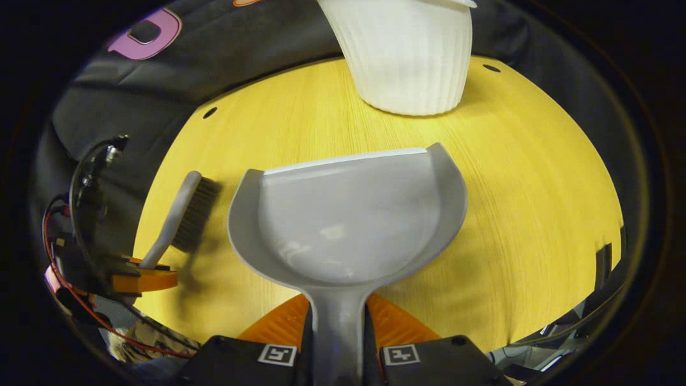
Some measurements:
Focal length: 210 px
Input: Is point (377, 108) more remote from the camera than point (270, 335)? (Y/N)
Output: Y.
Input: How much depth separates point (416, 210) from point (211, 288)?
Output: Approx. 32 mm.
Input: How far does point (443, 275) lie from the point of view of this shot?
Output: Approx. 162 mm.
